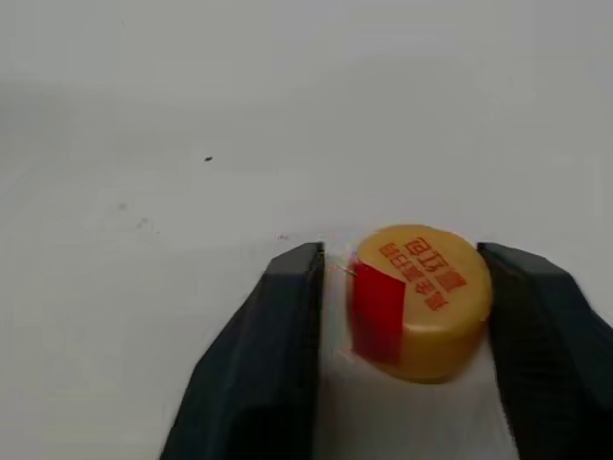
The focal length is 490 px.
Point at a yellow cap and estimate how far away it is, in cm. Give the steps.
Position in the image: (421, 292)
Opposite edges: (411, 378), (428, 227)
Apparent size = √((428 − 411)² + (378 − 227)²) = 152 px
True size ≈ 2.9 cm
Distance from the camera = focal length × true size / apparent size = 490 × 2.9 / 152 = 9.3 cm
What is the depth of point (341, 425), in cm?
9.1
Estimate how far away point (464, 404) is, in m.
0.094
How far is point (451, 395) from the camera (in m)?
0.095
